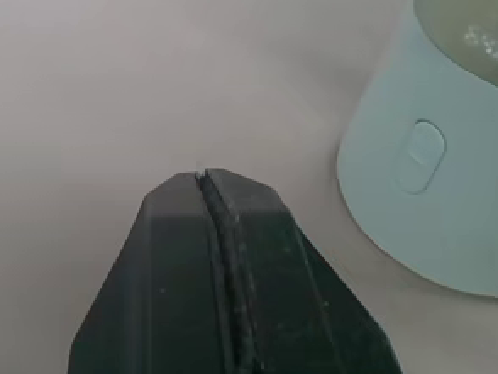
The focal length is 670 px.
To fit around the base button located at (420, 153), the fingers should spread 0.01 meters.
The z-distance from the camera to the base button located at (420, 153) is 0.17 meters.
